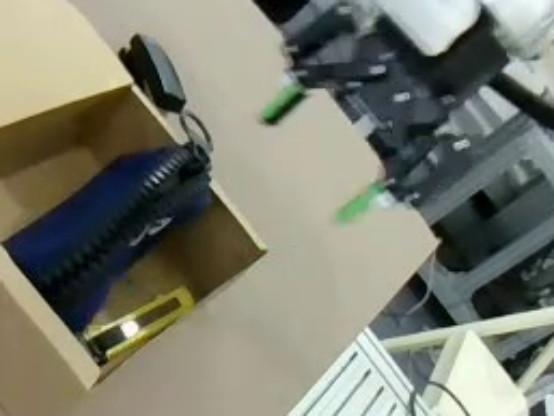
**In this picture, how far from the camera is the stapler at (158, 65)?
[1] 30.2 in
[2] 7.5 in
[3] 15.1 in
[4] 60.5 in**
1

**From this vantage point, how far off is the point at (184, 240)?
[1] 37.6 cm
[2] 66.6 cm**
2

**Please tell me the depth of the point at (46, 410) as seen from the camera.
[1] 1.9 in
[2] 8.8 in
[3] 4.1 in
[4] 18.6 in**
4

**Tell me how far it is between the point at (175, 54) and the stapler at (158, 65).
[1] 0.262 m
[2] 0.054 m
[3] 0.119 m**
3

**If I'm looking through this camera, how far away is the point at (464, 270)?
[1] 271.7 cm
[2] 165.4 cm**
1

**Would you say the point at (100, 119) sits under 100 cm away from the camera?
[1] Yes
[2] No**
1

